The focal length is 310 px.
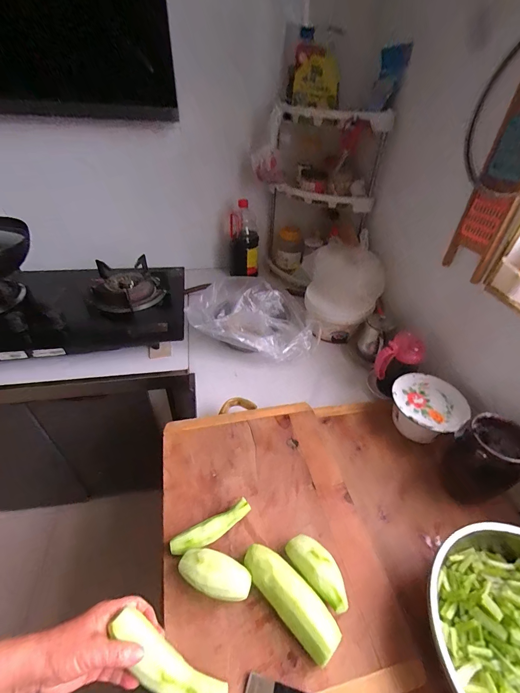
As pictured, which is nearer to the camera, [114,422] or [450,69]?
[450,69]

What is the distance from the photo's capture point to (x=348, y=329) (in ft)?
2.99

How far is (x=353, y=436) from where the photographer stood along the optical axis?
26.00 inches

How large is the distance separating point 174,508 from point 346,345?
64.3 centimetres

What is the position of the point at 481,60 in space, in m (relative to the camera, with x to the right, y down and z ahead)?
(0.479, -0.620, 0.678)

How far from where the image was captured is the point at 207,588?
40.2 cm

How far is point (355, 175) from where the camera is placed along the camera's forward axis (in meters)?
0.95

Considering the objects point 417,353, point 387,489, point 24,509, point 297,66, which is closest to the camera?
point 387,489

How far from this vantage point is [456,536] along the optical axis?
432 millimetres

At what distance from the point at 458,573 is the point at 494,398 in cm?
45.8

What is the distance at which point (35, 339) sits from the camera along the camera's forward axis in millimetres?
850

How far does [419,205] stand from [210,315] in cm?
63.1

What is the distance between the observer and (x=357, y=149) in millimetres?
876

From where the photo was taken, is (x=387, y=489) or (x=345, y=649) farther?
(x=387, y=489)

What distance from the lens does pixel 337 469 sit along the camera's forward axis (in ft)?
1.92

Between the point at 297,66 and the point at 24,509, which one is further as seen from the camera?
the point at 24,509

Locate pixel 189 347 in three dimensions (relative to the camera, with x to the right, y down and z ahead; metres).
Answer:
(-0.198, 0.004, 0.880)

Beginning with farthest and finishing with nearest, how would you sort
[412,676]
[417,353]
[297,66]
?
[297,66], [417,353], [412,676]

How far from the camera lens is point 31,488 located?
114.1 centimetres

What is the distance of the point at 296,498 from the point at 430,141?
902mm

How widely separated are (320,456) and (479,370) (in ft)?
1.56

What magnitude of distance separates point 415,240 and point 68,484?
1417 millimetres

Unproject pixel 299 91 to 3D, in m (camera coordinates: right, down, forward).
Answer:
(0.114, -0.734, 0.901)
